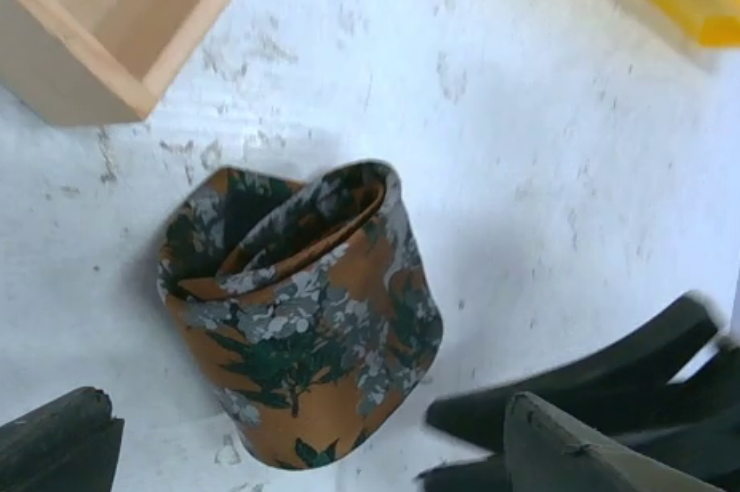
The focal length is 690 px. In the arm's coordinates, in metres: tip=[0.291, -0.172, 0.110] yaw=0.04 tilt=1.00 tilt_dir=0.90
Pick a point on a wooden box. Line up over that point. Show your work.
Wooden box: at (87, 0)
Where the gripper would land: (89, 331)
Gap right in the picture ≈ 0.002 m
Gap up in the picture ≈ 0.098 m
Picture right, in the arm's axes = (cos(yaw), sin(yaw)) = (cos(0.04), sin(0.04)) = (0.999, 0.040)
Picture up, in the arm's axes = (-sin(yaw), cos(yaw)) = (-0.040, 0.999)
Move = gap right * picture right + gap up * picture up = 0.002 * (0.999, 0.040) + 0.098 * (-0.040, 0.999) = (-0.002, 0.098) m
Goal = tip + move = (0.291, -0.172) + (-0.002, 0.098) = (0.289, -0.074) m
Distance to move = sqrt((-0.002)^2 + 0.098^2) = 0.098 m
Lined up before the move (within 0.02 m)? 0.098 >= 0.02, so no
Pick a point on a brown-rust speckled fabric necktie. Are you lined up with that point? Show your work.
Brown-rust speckled fabric necktie: at (293, 283)
Where the gripper would land: (89, 331)
Gap right in the picture ≈ 0.037 m
Gap up in the picture ≈ 0.018 m
Picture right, in the arm's axes = (cos(yaw), sin(yaw)) = (cos(0.04), sin(0.04)) = (0.999, 0.040)
Picture up, in the arm's axes = (-sin(yaw), cos(yaw)) = (-0.040, 0.999)
Move = gap right * picture right + gap up * picture up = 0.037 * (0.999, 0.040) + 0.018 * (-0.040, 0.999) = (0.036, 0.019) m
Goal = tip + move = (0.291, -0.172) + (0.036, 0.019) = (0.327, -0.153) m
Distance to move = sqrt(0.036^2 + 0.019^2) = 0.041 m
Lined up (within 0.02 m)? 0.041 >= 0.02, so no
